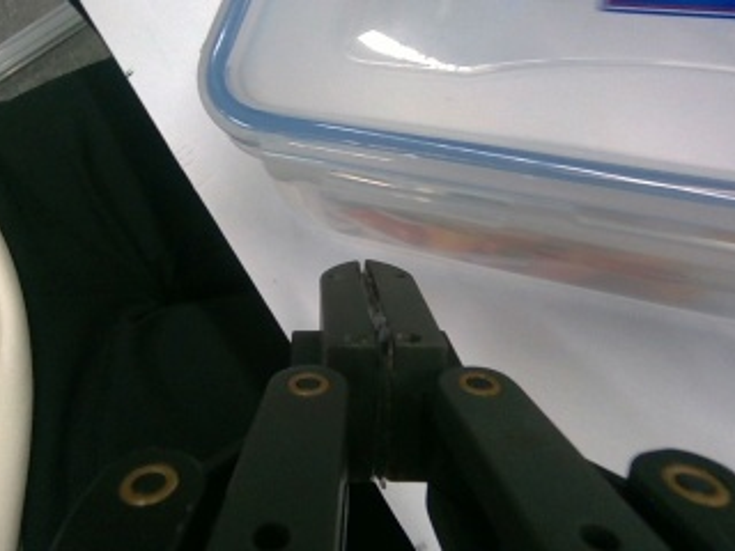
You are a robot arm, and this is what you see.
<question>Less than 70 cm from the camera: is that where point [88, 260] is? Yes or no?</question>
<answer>Yes</answer>
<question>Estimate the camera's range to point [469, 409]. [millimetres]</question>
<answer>67</answer>
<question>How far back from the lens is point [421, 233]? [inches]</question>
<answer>6.5</answer>
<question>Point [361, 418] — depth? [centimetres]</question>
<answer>7.9</answer>
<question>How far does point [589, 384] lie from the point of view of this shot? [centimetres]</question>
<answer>15.0</answer>
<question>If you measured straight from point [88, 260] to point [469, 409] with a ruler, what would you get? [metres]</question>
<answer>0.319</answer>
